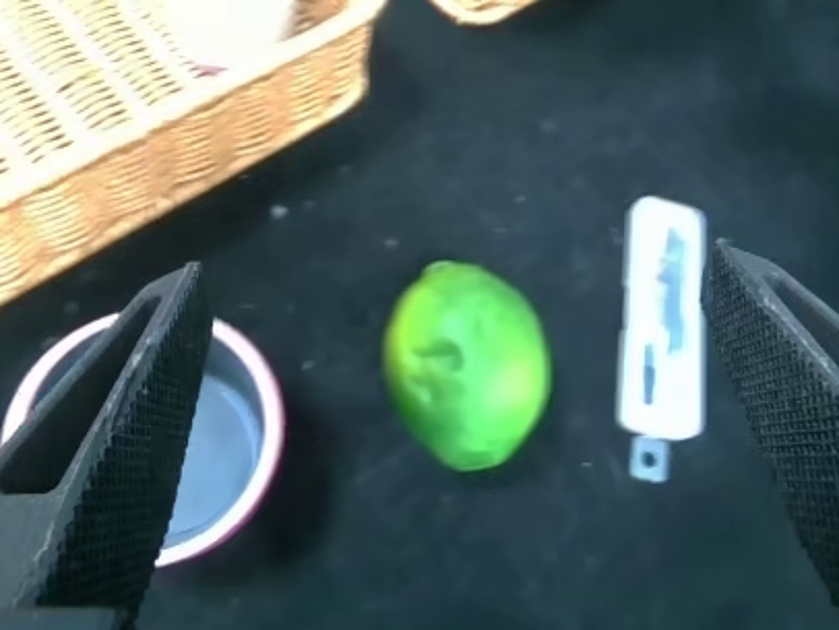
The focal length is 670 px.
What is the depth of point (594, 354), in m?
0.33
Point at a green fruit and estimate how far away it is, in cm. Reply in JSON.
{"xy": [463, 341], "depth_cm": 25.2}
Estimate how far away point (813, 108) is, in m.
0.42
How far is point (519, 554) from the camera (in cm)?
28.1
